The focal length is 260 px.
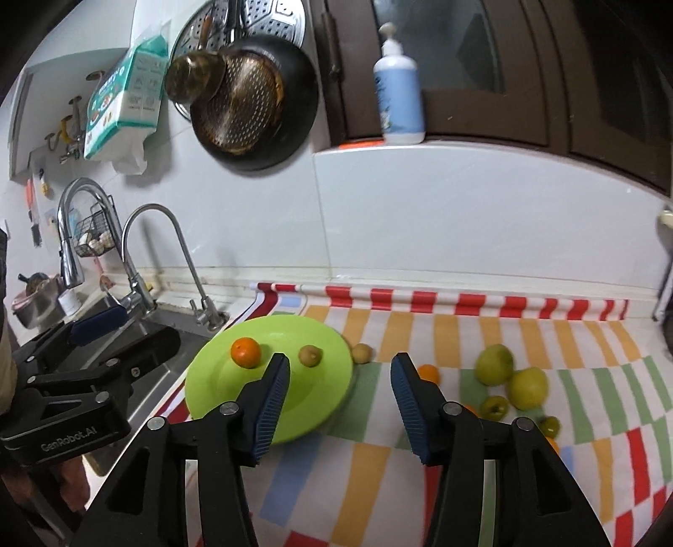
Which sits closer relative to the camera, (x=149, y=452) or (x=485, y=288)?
(x=149, y=452)

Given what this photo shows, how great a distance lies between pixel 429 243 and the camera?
362mm

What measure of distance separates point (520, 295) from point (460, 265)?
0.110m

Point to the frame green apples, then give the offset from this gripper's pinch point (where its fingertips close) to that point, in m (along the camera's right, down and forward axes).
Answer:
[494,363], offset (0.169, 0.045, 0.112)

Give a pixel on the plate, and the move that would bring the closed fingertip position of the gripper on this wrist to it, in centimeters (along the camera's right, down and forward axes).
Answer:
(218,392), offset (-15.8, 9.6, 15.9)

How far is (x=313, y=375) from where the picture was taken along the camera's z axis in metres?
0.310

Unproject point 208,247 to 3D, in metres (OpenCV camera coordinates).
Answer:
(-0.278, -0.090, 0.494)

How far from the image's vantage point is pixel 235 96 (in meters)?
0.264

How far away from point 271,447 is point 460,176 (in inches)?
15.71

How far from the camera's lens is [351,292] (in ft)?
1.356

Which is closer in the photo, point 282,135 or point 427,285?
point 282,135

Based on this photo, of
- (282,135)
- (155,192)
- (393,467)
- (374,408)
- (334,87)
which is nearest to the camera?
(393,467)

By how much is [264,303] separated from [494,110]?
52.8 centimetres

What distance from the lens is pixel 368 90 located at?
0.317m

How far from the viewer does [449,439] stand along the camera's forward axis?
0.208 ft

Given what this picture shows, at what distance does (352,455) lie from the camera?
0.219m

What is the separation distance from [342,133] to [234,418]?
1.384 ft

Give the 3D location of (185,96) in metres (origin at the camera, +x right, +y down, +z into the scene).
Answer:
(-0.217, -0.271, 0.237)

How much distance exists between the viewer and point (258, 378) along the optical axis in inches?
12.29
